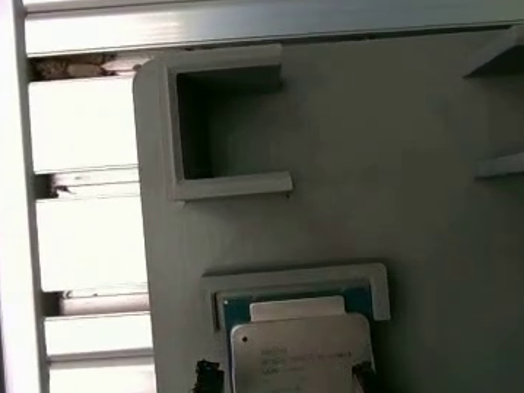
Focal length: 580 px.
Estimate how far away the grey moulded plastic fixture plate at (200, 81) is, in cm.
15.1
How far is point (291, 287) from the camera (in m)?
0.18
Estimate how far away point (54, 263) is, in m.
0.20
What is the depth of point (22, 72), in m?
0.20
